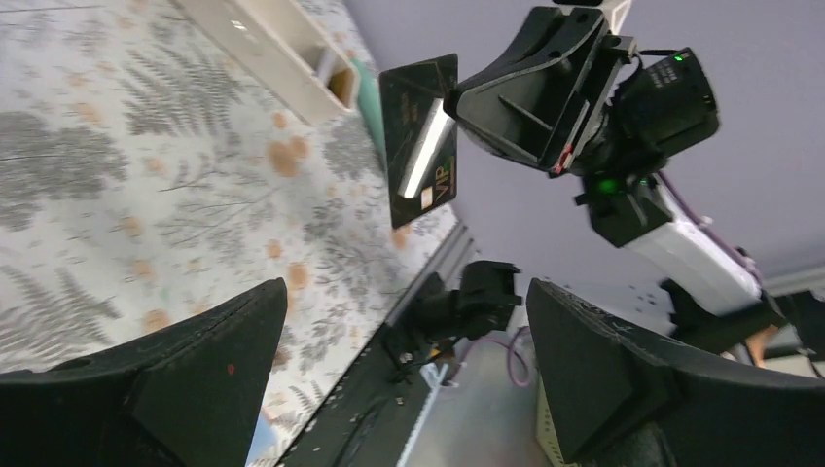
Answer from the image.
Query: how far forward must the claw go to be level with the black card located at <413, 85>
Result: Approximately 0.107 m.
